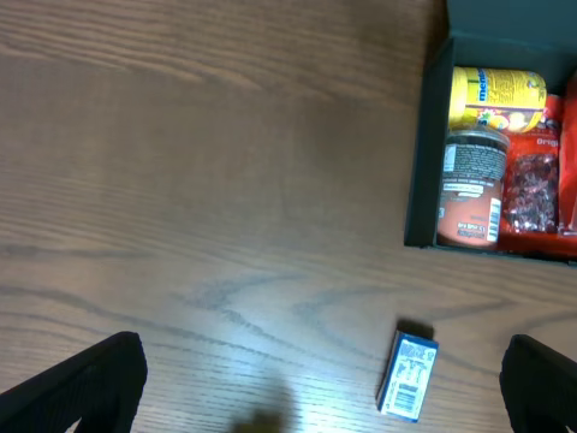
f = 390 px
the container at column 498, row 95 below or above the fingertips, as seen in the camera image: above
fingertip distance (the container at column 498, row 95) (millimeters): 324
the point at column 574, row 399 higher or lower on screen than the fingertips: lower
